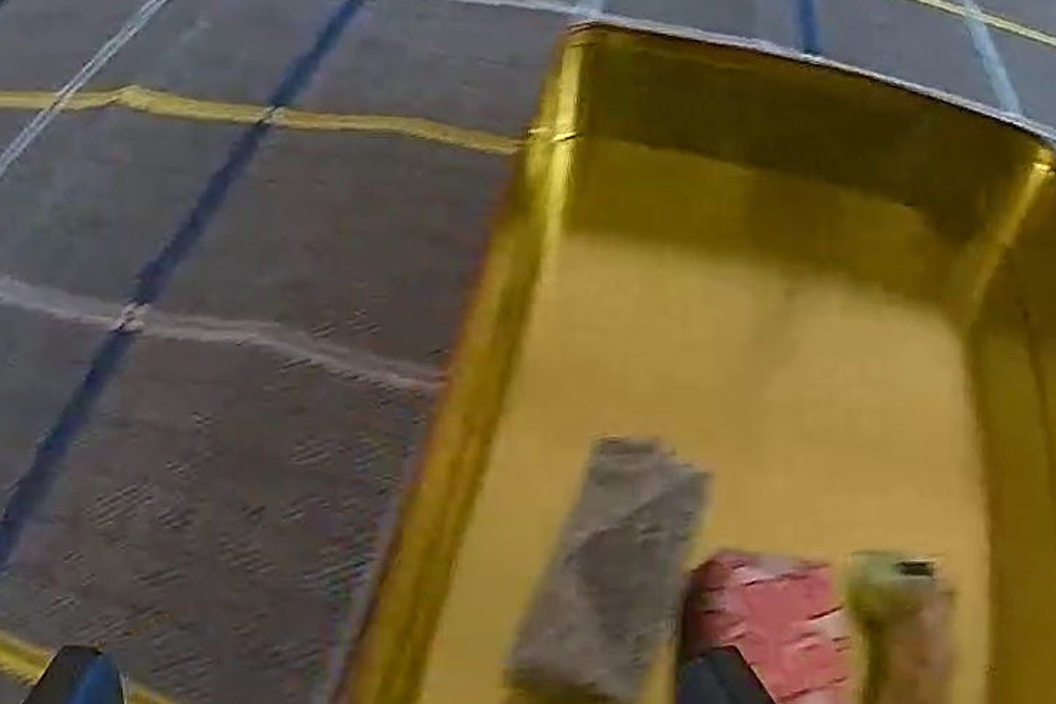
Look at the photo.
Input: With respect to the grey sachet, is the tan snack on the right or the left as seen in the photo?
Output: Right.
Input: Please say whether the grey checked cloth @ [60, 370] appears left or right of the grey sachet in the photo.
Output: Left.
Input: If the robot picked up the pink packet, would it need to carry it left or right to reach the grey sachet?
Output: Left.
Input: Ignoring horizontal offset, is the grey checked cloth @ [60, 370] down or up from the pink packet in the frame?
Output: Up.
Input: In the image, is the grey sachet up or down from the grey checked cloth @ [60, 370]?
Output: Down.
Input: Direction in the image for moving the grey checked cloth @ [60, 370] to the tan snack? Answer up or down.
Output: Down.
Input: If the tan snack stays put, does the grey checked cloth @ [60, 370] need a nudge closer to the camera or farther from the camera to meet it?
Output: Closer.
